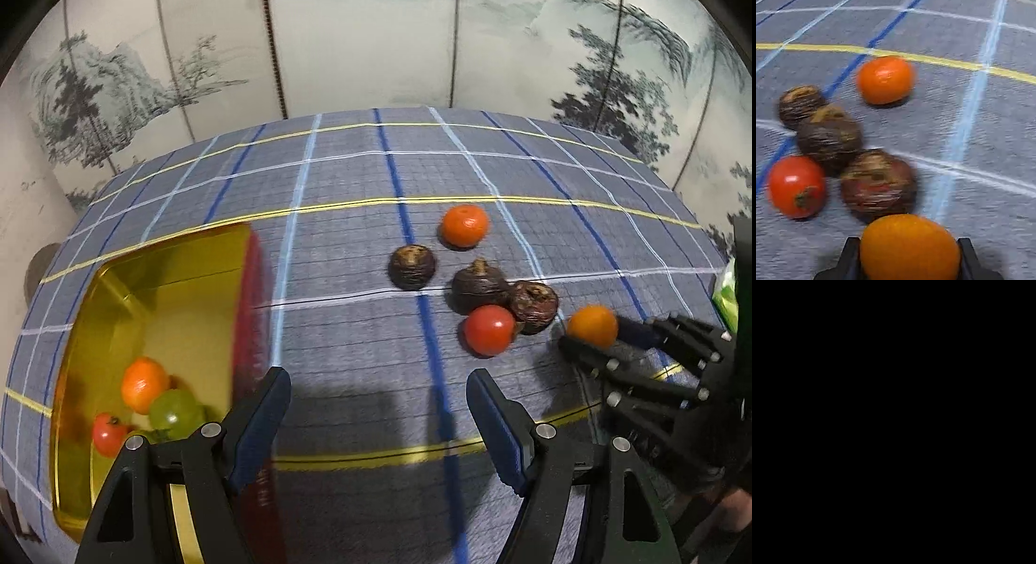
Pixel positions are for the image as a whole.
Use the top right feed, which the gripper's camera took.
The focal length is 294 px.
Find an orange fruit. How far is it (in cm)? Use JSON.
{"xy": [909, 258], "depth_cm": 9.4}
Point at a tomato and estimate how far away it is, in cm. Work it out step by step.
Pixel: (796, 185)
Endpoints: (792, 155), (801, 219)
Apparent span = sqrt((801 - 792)**2 + (219 - 155)**2) = 65 px
Physical span ~ 3.1 cm
Distance = focal length * physical span / apparent span = 294 * 3.1 / 65 = 14.0 cm
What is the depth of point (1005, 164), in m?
0.162
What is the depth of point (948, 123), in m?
0.184
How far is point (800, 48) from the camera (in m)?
0.266
